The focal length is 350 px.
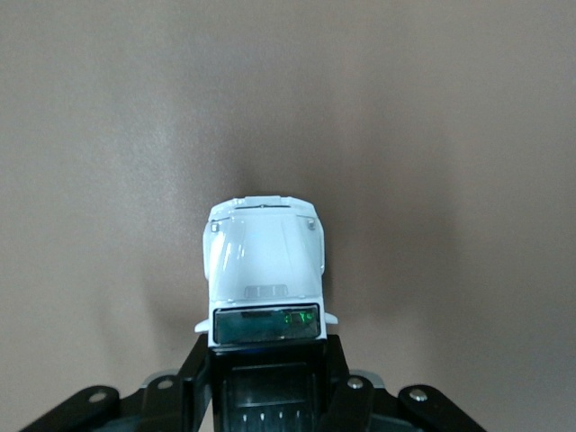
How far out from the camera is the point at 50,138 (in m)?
0.15

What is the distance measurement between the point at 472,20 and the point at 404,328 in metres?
0.15

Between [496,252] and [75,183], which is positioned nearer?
[75,183]

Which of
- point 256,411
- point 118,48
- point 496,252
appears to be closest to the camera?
point 256,411

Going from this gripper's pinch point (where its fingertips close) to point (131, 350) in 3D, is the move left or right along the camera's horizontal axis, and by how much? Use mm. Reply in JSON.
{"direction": "left", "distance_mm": 66}

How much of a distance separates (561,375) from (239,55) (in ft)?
0.77

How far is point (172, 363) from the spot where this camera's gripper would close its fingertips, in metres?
0.05

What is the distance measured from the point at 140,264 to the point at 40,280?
0.150 ft

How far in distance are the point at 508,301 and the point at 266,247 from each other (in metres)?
0.14

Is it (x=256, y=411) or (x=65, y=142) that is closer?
(x=256, y=411)

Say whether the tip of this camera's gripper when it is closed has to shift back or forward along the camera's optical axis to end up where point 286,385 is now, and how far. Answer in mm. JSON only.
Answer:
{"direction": "back", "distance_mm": 41}

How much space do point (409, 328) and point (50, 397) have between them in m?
0.18

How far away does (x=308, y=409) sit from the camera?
0.404 ft

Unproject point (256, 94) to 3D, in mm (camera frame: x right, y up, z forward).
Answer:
(-16, 57, 158)

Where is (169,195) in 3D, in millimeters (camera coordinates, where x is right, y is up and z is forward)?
(-56, 11, 160)

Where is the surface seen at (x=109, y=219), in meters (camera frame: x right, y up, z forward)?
(-0.083, 0.000, 0.159)

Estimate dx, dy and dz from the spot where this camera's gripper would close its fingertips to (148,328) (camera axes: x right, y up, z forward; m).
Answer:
(-0.057, 0.011, 0.001)

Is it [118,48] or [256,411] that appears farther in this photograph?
[118,48]

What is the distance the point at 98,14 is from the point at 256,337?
0.494 feet

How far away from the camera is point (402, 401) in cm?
10.4

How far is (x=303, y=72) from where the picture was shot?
159 millimetres

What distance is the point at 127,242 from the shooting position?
0.526 feet

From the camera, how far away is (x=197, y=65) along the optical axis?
0.15 m

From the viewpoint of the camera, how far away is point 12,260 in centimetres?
15.7

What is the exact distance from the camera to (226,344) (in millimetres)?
125

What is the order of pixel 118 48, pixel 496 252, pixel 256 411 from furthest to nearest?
pixel 496 252 → pixel 118 48 → pixel 256 411

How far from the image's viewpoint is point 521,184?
0.17 m
